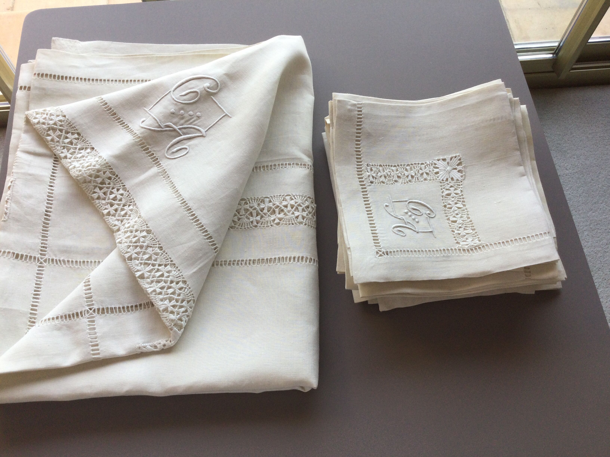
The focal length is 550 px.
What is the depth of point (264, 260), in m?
0.601
